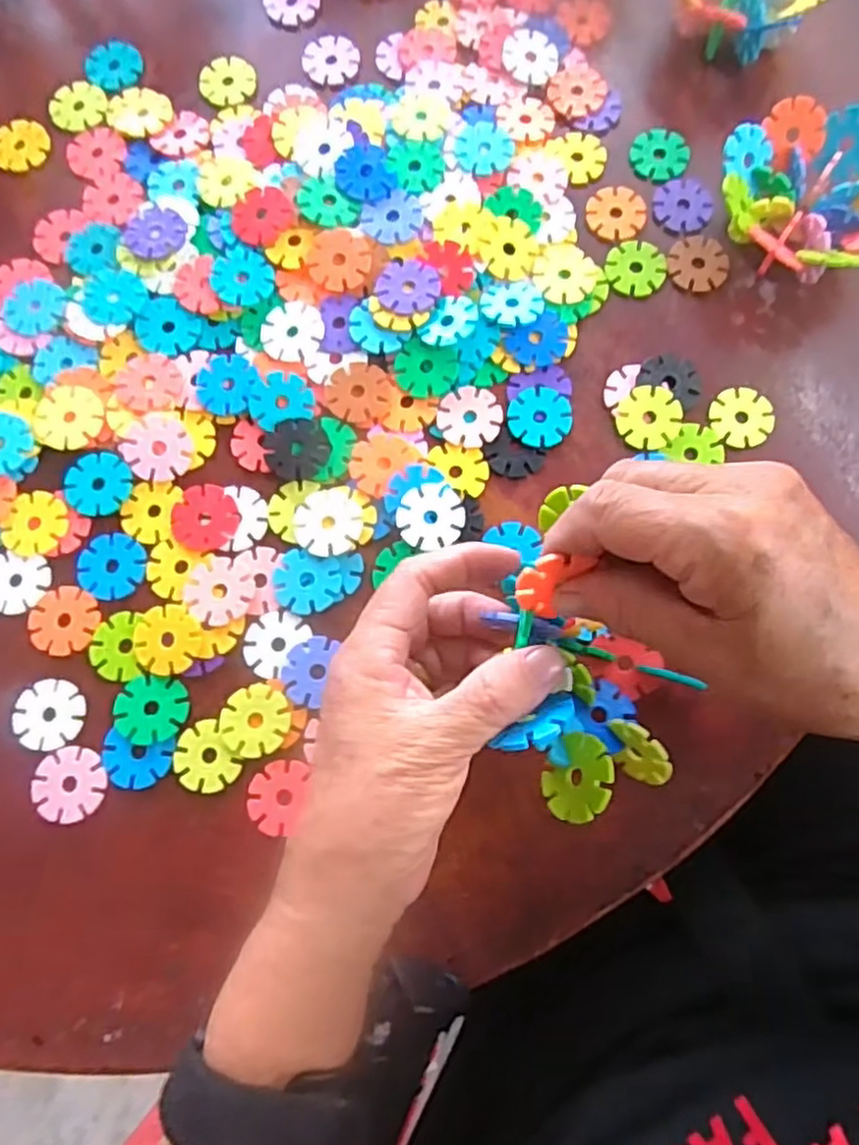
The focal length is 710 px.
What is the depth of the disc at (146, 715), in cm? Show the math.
Edge pixels: (112, 711), (189, 711)
Real span ≈ 3.5 cm
Span in pixels = 189 - 112 = 77 px
Depth = focal length · real span / span in pixels = 710 · 3.5 / 77 = 32.3 cm
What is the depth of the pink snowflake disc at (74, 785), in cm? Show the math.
Edge pixels: (69, 745), (68, 825)
Real span ≈ 3.5 cm
Span in pixels = √((69 - 68)² + (825 - 745)²) = 80 px
Depth = focal length · real span / span in pixels = 710 · 3.5 / 80 = 31.1 cm
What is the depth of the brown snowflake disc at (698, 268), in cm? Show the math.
Edge pixels: (666, 264), (730, 264)
Real span ≈ 3.3 cm
Span in pixels = 730 - 666 = 64 px
Depth = focal length · real span / span in pixels = 710 · 3.3 / 64 = 36.6 cm
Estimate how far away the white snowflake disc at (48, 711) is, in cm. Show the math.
Edge pixels: (11, 715), (85, 715)
Real span ≈ 3.4 cm
Span in pixels = 85 - 11 = 74 px
Depth = focal length · real span / span in pixels = 710 · 3.4 / 74 = 32.6 cm
